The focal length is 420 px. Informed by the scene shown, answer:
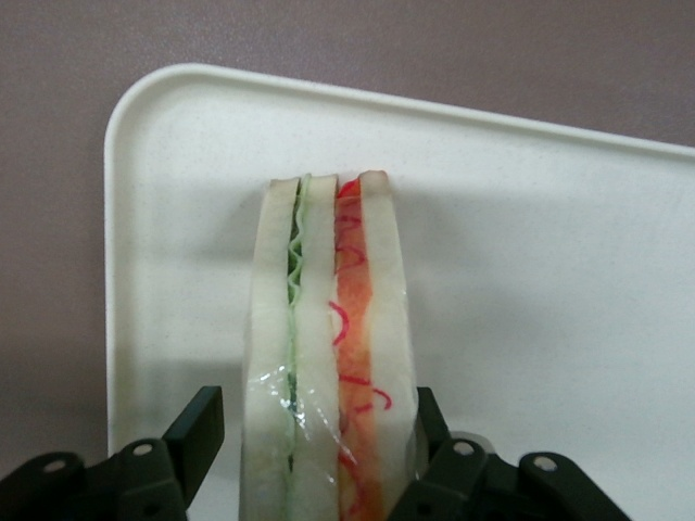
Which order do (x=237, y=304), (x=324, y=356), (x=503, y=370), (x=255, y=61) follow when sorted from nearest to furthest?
(x=324, y=356), (x=255, y=61), (x=237, y=304), (x=503, y=370)

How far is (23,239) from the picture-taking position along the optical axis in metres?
0.17

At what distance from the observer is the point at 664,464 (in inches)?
8.87

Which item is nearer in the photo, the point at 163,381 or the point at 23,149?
the point at 23,149

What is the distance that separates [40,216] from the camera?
0.17 meters

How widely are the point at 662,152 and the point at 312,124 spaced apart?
147mm

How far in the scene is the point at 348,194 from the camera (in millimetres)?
161

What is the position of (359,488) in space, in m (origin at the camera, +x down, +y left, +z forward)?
(0.058, -0.002, 0.108)

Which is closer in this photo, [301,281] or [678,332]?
[301,281]

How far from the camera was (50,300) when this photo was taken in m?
0.17

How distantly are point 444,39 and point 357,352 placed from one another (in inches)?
4.75

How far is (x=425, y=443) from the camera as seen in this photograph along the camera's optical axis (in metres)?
0.12

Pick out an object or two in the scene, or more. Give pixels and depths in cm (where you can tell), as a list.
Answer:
- cream tray (544, 270): 18.8 cm
- clear-wrapped sandwich (326, 326)

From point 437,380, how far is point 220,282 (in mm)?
108

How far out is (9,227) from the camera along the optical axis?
16.5 cm

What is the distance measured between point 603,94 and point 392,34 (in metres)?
0.09

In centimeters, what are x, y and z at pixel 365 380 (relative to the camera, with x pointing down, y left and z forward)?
(3.3, -0.4, 12.1)

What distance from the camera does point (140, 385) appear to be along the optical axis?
183 mm
